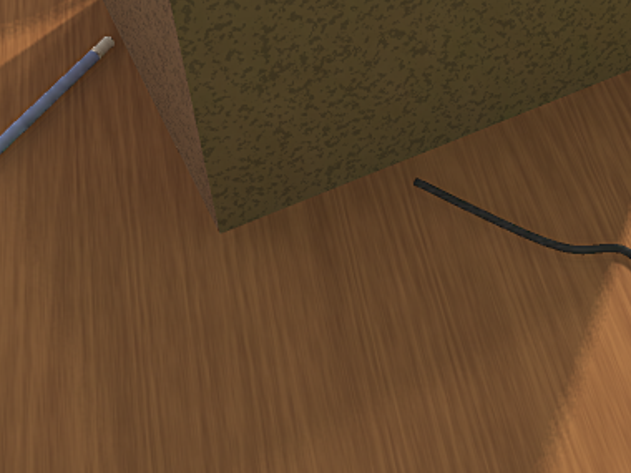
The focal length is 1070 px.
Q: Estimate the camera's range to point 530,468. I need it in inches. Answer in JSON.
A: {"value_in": 18.8}
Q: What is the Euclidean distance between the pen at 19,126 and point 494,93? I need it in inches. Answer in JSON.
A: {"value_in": 10.2}
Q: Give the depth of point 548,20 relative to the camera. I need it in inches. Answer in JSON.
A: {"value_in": 21.3}
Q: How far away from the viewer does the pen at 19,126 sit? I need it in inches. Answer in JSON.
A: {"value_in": 23.7}
